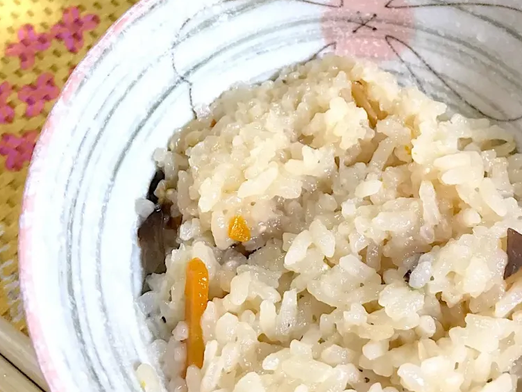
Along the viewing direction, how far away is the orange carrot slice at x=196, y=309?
Maybe 19.5cm.
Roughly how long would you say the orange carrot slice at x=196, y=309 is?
It comes to about 1.9cm.
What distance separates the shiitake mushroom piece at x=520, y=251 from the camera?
Roughly 19.4cm from the viewpoint.
